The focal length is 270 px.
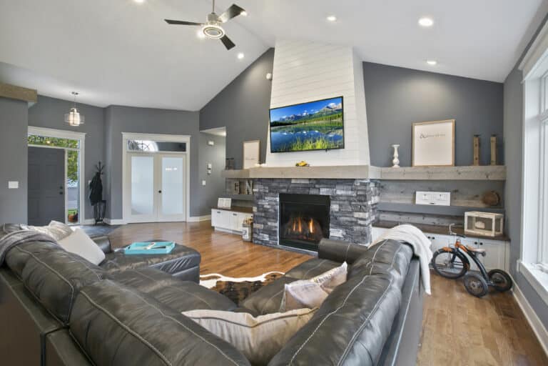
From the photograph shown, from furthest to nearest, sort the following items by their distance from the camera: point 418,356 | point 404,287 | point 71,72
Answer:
point 71,72
point 418,356
point 404,287

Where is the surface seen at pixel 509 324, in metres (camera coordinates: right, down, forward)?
(2.12, 1.27, 2.47)

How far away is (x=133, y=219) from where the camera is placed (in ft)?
24.7

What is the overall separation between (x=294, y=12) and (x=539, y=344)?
4.41 metres

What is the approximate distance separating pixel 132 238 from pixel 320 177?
4.09m

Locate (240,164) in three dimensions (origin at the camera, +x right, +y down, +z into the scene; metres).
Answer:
(-0.82, -0.46, 6.64)

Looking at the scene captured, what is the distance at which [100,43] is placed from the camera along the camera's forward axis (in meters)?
4.92

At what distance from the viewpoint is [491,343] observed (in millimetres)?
2207

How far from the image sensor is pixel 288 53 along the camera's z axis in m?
5.08

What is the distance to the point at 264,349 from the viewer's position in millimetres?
921

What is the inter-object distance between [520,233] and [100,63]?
277 inches

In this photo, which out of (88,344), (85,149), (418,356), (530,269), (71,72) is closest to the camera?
(88,344)

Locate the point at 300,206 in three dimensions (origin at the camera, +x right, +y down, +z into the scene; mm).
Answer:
(476, 425, 4879)

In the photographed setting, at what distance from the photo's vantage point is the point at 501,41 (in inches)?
105

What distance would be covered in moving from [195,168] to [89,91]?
9.87 feet

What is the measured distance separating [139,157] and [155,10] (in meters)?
4.16

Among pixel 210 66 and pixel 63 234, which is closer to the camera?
pixel 63 234

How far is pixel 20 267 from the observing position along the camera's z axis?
4.69 ft

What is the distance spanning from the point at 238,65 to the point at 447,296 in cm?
588

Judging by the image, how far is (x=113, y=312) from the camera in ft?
2.85

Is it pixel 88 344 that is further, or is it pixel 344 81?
pixel 344 81

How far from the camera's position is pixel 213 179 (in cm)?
823
